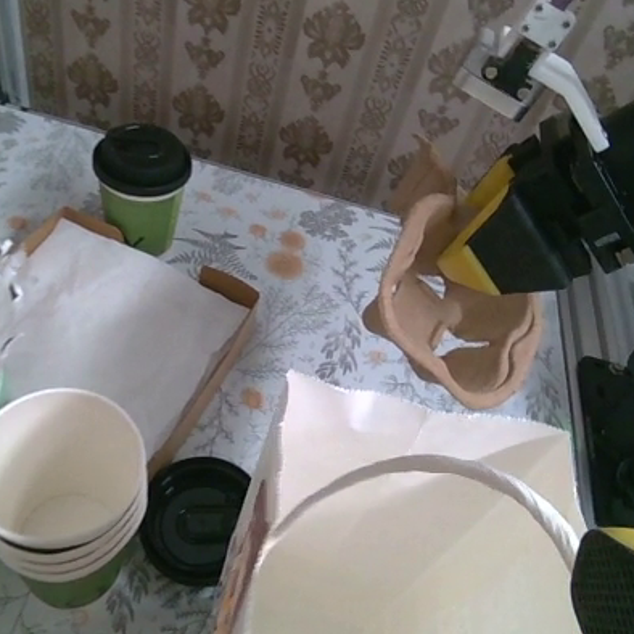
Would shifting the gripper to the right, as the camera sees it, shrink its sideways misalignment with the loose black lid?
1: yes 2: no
2
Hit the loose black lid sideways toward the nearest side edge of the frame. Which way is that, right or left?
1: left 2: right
1
